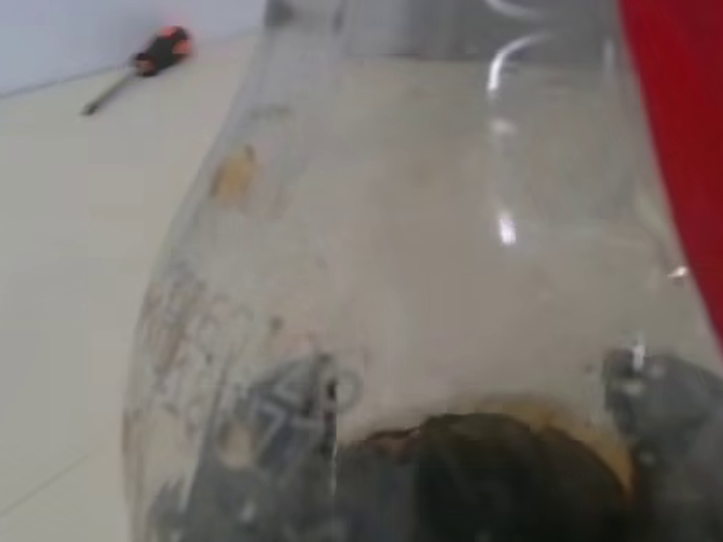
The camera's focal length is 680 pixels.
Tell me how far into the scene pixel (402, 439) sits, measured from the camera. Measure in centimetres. About 7.5cm from the camera.
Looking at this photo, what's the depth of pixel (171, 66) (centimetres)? Its depth is about 61.9cm.
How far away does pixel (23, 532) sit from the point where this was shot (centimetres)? 18.3cm from the camera.
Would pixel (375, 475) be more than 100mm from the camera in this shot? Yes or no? No.
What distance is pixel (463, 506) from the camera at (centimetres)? Estimated at 6.4cm.
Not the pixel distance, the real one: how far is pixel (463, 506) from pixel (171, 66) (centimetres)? ~61.5cm
